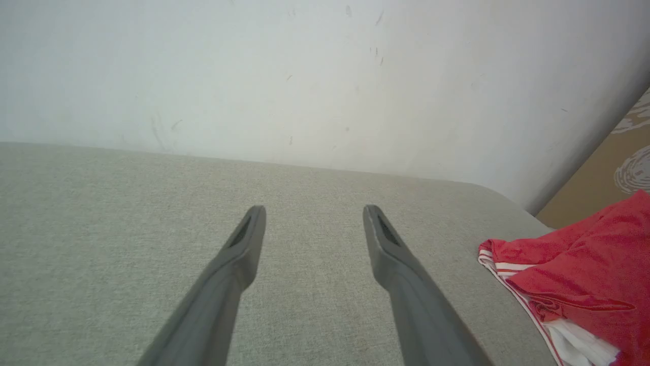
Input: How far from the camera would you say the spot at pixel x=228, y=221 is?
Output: 0.271 m
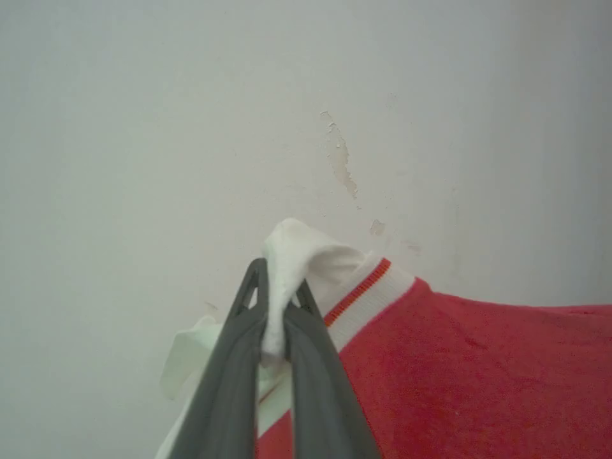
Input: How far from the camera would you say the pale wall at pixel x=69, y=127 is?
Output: 0.242 m
